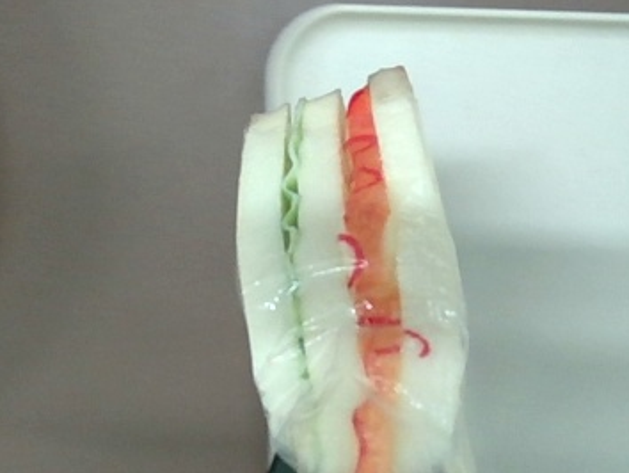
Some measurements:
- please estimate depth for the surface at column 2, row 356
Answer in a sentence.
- The estimated depth of the surface at column 2, row 356 from the camera is 37.7 cm.
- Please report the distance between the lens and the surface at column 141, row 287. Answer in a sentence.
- The distance between the camera and the surface at column 141, row 287 comes out to 36.0 cm.
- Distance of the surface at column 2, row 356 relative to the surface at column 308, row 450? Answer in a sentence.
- Measured in 3D, the distance from the surface at column 308, row 450 to the surface at column 2, row 356 is 29.2 cm.
